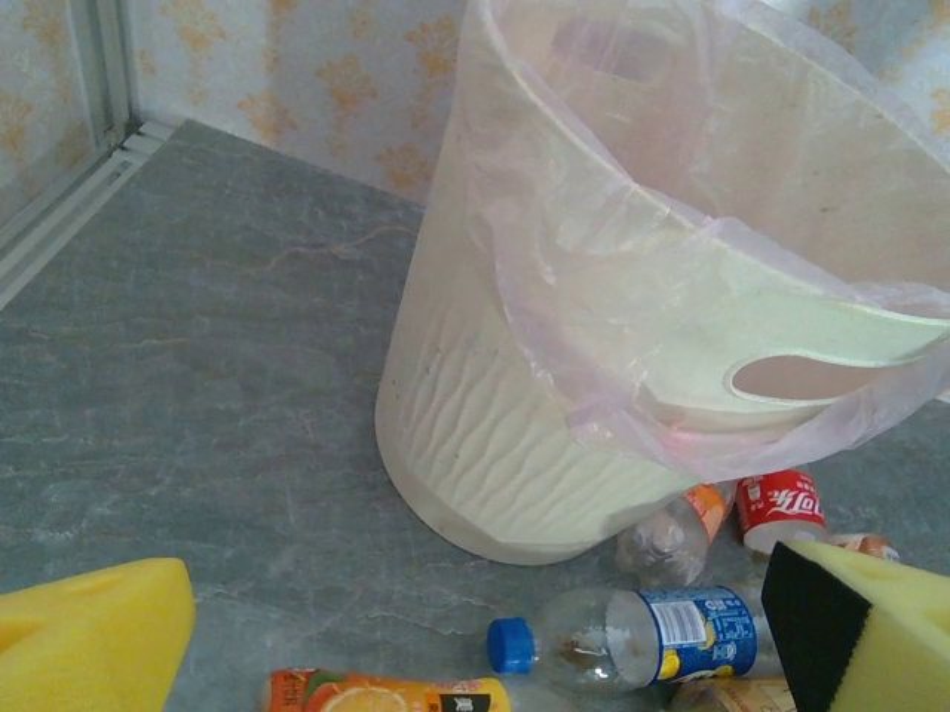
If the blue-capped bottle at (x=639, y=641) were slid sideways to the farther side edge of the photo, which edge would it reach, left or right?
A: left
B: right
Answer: A
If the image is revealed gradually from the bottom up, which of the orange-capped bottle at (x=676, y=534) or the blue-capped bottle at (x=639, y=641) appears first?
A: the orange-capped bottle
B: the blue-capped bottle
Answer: B
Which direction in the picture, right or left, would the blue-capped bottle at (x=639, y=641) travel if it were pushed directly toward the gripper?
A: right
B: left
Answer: B
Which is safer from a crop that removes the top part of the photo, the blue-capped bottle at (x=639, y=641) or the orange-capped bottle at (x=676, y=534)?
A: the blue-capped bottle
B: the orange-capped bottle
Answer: A
